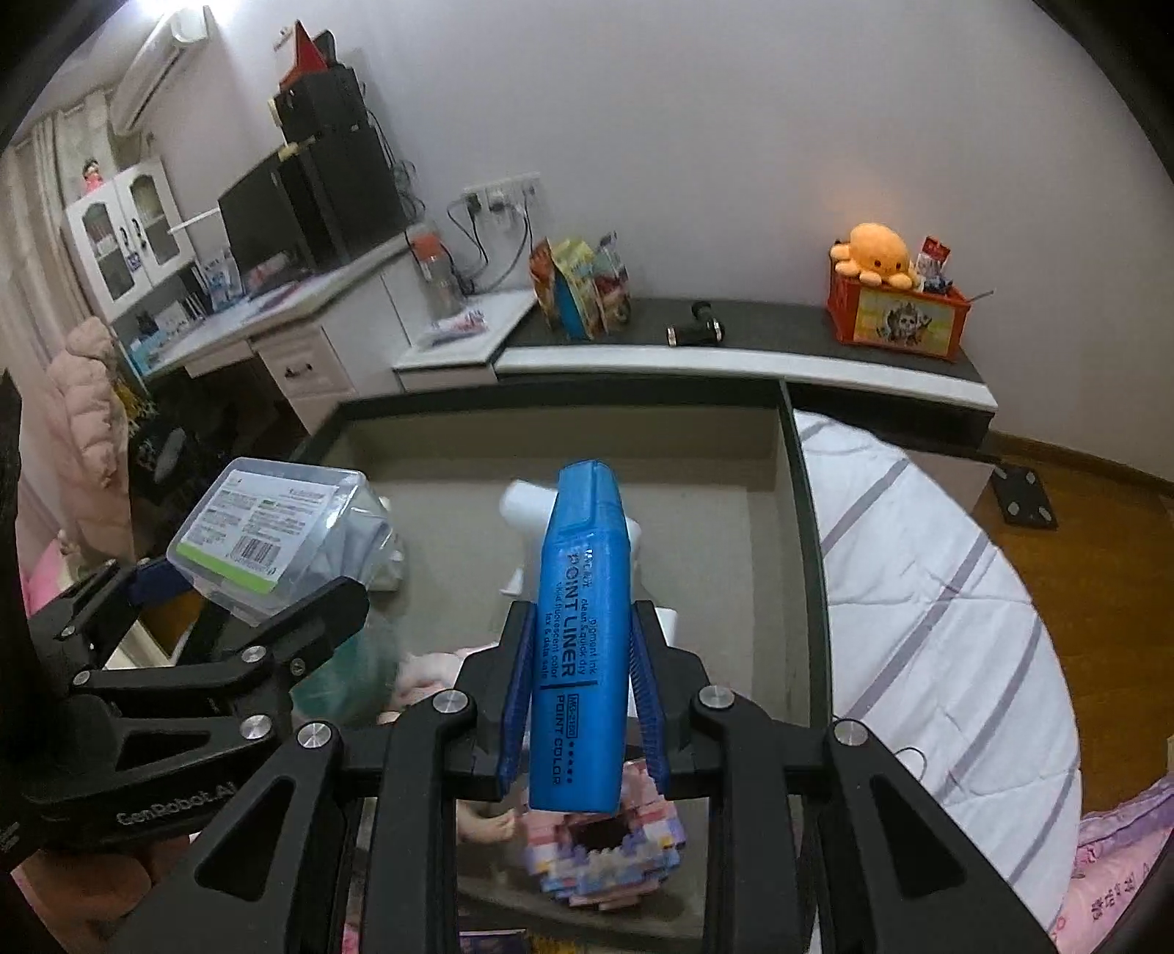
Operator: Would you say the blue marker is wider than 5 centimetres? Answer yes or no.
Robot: no
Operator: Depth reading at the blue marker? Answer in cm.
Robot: 11.5
